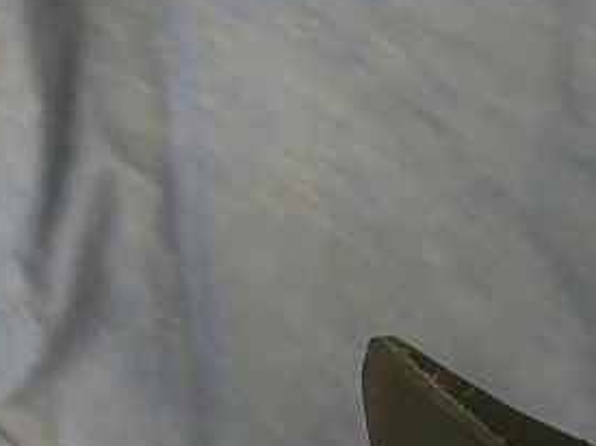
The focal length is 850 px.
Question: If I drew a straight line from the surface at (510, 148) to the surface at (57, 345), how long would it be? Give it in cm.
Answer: about 13.3 centimetres

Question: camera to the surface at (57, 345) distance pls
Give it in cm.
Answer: about 23.8 centimetres

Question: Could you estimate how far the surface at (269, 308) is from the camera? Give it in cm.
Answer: about 22.7 centimetres

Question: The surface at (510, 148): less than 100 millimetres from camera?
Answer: no

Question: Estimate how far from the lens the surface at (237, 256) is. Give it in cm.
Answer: about 22.4 centimetres

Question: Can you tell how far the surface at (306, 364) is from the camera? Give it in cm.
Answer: about 23.0 centimetres

